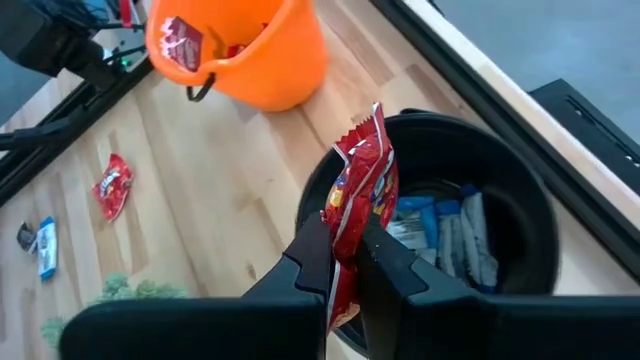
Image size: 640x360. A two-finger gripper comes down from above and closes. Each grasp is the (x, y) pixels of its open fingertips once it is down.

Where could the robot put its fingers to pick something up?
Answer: [[98, 177], [136, 185]]

